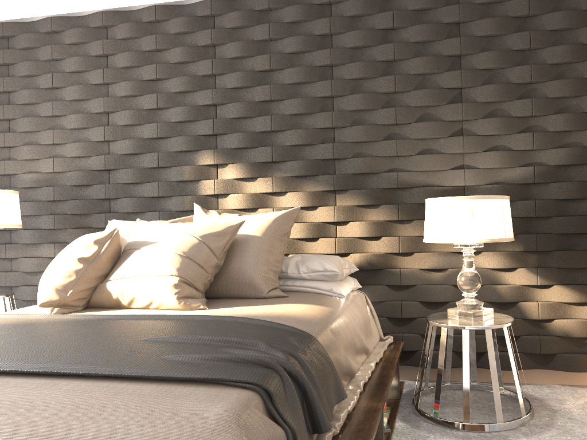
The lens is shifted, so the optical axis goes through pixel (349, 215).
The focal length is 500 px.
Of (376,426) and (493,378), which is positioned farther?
(493,378)

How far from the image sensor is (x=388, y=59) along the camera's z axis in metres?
3.12

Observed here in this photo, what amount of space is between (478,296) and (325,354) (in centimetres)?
150

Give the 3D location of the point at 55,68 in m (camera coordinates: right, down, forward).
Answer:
(-2.08, -1.04, 3.58)

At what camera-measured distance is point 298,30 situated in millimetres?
3254

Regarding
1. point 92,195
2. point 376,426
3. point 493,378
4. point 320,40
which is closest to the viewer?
point 376,426

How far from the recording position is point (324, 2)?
3.20 metres

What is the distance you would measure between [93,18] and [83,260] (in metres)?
2.06

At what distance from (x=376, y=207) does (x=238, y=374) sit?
1.93 m

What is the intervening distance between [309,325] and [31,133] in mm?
2821

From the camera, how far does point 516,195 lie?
298cm

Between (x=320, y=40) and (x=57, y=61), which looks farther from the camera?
(x=57, y=61)

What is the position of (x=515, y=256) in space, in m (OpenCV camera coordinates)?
(0.98, 0.25, 2.97)

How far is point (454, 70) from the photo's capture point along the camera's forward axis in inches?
120

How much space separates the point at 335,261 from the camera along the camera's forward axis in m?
2.83

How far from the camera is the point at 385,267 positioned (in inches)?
123

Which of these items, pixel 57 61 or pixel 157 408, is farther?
pixel 57 61

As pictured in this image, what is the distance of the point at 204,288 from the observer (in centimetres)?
235

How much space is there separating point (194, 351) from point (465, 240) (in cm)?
141

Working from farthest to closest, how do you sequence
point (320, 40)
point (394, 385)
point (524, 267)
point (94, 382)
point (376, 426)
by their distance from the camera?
point (320, 40) > point (524, 267) > point (394, 385) > point (376, 426) > point (94, 382)

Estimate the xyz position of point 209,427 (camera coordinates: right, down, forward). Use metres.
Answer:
(-0.31, 0.47, 1.11)

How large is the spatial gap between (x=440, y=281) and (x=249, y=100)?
66.5 inches

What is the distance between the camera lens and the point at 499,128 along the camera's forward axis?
117 inches
